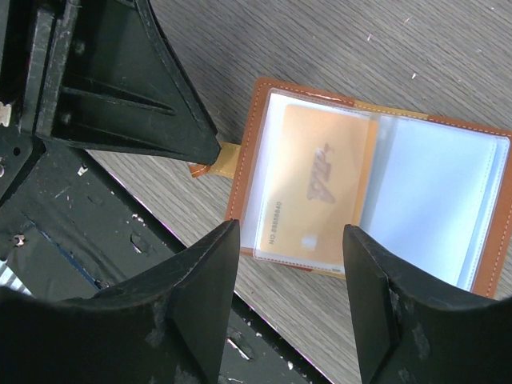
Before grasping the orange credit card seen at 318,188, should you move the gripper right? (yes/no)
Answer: Yes.
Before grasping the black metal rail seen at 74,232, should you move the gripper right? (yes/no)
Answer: No.
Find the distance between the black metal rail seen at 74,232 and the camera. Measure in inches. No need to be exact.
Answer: 10 inches.
